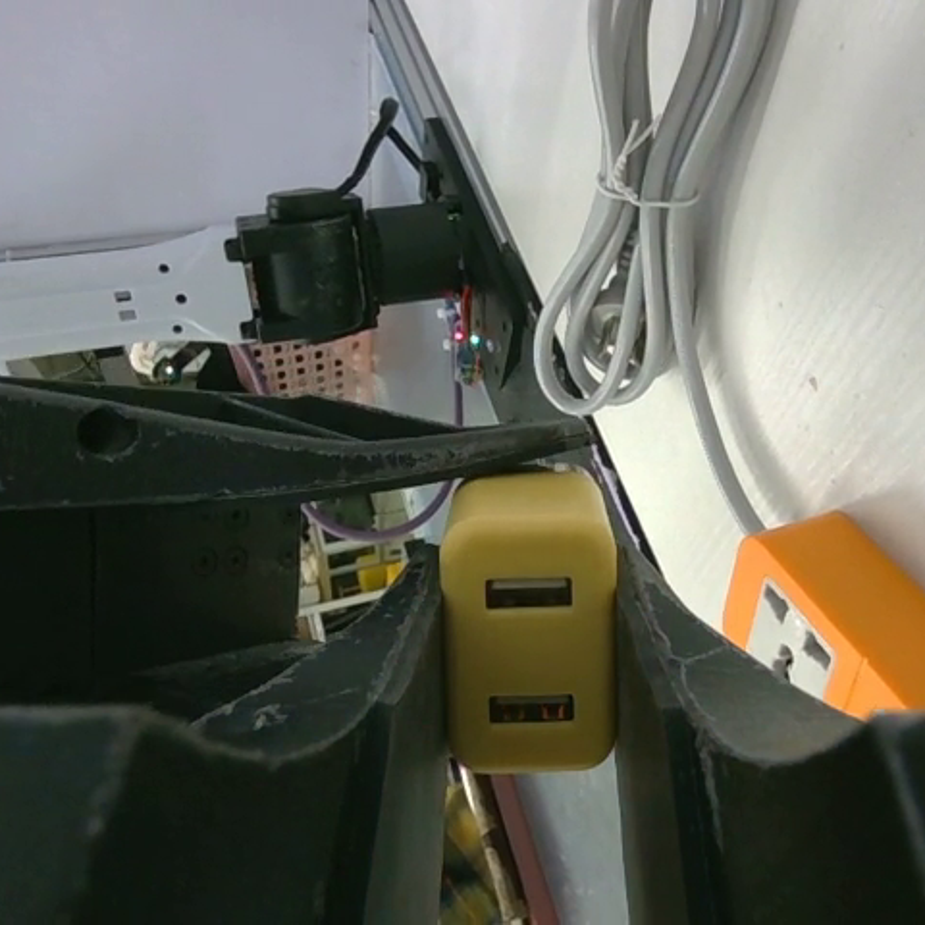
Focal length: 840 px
depth of the yellow plug located at (530,559)
Report lengths in cm. A rough figure will do. Leave out the unit.

12

